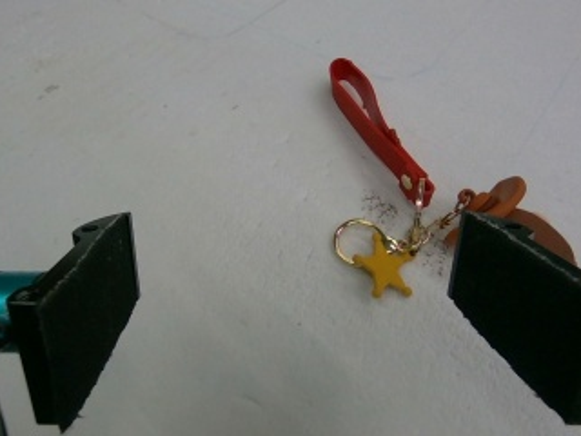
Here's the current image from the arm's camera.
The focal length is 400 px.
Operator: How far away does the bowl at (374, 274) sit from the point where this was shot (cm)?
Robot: can't see any bowl
Operator: Locate the keychain and estimate the distance from the camera (cm).
Robot: (389, 148), 20.4 centimeters
